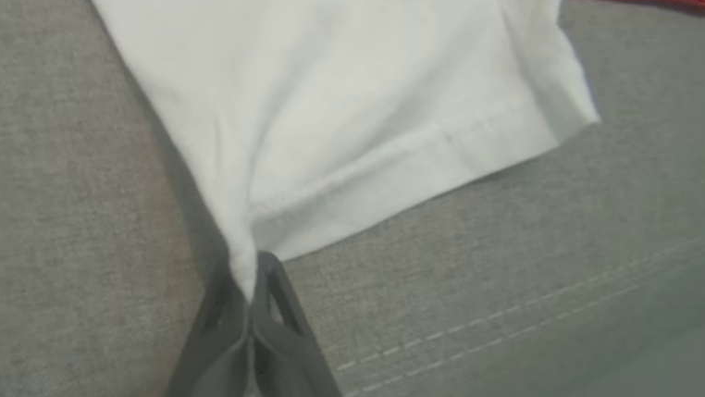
Could you check if the spot at pixel (400, 109) is closer to the camera than 300 millimetres?

Yes.

Distance of the white sleeve at (350, 66) from the lens?

Approx. 114 millimetres.

Which of the spot at pixel (595, 51) and the spot at pixel (278, 200) is the camera farther from?

The spot at pixel (595, 51).

Can you tell how far the spot at pixel (64, 197) is from the camera?

Approx. 79 millimetres.

